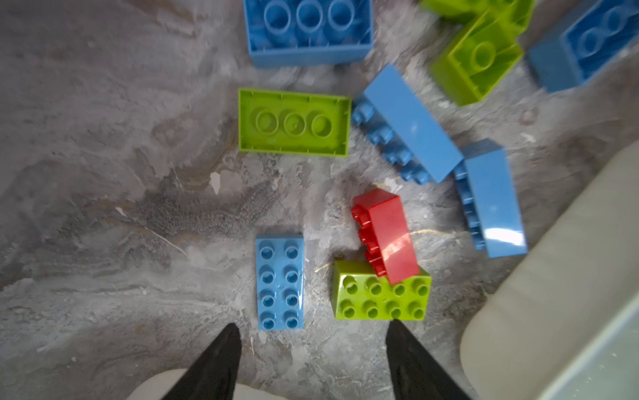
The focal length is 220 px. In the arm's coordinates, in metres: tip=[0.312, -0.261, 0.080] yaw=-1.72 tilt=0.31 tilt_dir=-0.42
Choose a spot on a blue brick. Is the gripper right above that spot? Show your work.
Blue brick: pixel (278, 250)
Spot straight below the gripper: (302, 271)
Gap right in the image ≈ -0.016 m
Gap up in the image ≈ 0.014 m
Image right, in the arm's axes = (cos(yaw), sin(yaw)) = (cos(-1.72), sin(-1.72)) = (-0.149, -0.989)
Image up, in the arm's axes = (-sin(yaw), cos(yaw)) = (0.989, -0.149)
Move = gap right · image right + gap up · image up = -0.016 · (-0.149, -0.989) + 0.014 · (0.989, -0.149) = (0.016, 0.014) m
Target = tip + move = (0.312, -0.261) + (0.016, 0.014) = (0.328, -0.247) m
Length of the move = √(0.016² + 0.014²) = 0.021 m
Lined up (within 0.02 m)? 0.021 ≥ 0.02, so no
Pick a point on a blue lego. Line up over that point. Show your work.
Blue lego: pixel (389, 109)
Spot straight below the gripper: (302, 271)
Gap right in the image ≈ 0.044 m
Gap up in the image ≈ 0.093 m
Image right, in the arm's axes = (cos(yaw), sin(yaw)) = (cos(-1.72), sin(-1.72)) = (-0.149, -0.989)
Image up, in the arm's axes = (-sin(yaw), cos(yaw)) = (0.989, -0.149)
Move = gap right · image right + gap up · image up = 0.044 · (-0.149, -0.989) + 0.093 · (0.989, -0.149) = (0.085, -0.057) m
Target = tip + move = (0.312, -0.261) + (0.085, -0.057) = (0.397, -0.318) m
Length of the move = √(0.085² + (-0.057)²) = 0.102 m
Lined up before moving (within 0.02 m)? 0.102 ≥ 0.02, so no
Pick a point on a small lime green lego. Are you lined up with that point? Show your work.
Small lime green lego: pixel (289, 122)
Spot straight below the gripper: (302, 271)
Gap right in the image ≈ -0.007 m
Gap up in the image ≈ 0.089 m
Image right, in the arm's axes = (cos(yaw), sin(yaw)) = (cos(-1.72), sin(-1.72)) = (-0.149, -0.989)
Image up, in the arm's axes = (-sin(yaw), cos(yaw)) = (0.989, -0.149)
Move = gap right · image right + gap up · image up = -0.007 · (-0.149, -0.989) + 0.089 · (0.989, -0.149) = (0.089, -0.006) m
Target = tip + move = (0.312, -0.261) + (0.089, -0.006) = (0.401, -0.267) m
Length of the move = √(0.089² + (-0.006)²) = 0.089 m
Lined up (within 0.02 m)? 0.089 ≥ 0.02, so no
